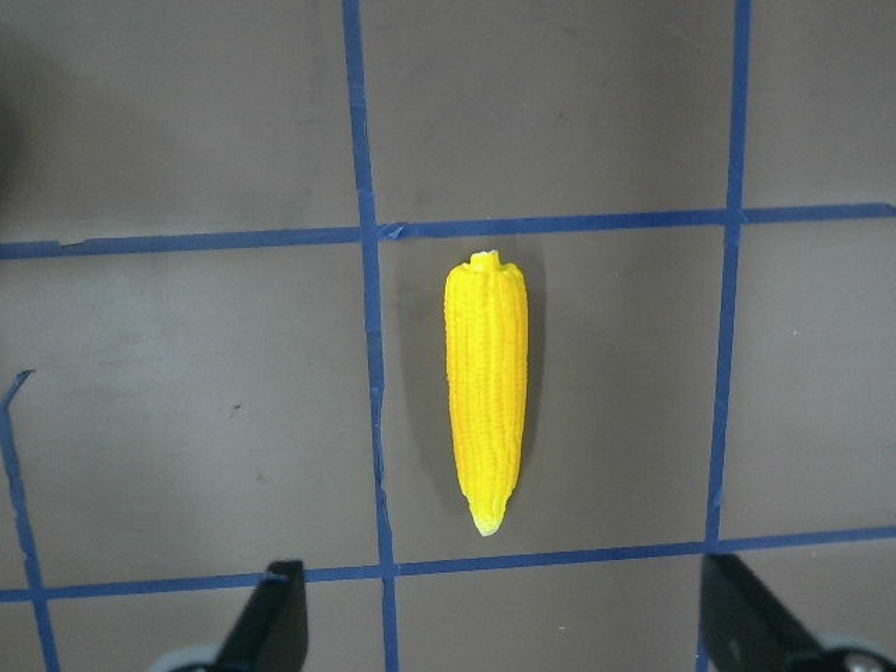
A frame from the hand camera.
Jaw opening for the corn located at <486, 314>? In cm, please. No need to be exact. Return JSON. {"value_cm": 5}
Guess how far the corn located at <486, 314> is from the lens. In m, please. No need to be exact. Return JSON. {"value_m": 0.38}
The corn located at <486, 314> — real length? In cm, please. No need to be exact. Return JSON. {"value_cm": 19}
